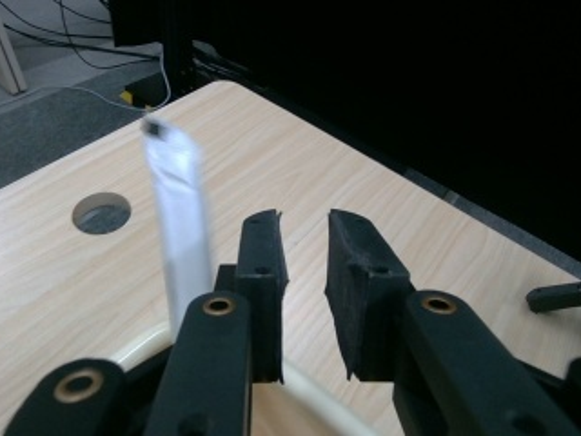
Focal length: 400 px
point <24, 260> depth (from camera)	0.300 m
closest to lens, point <122, 237> or point <384, 395>	point <384, 395>
depth of point <64, 318>	0.276 m
point <64, 318> → point <160, 106> length	1.288 m
camera range to point <151, 24>	1.455 m
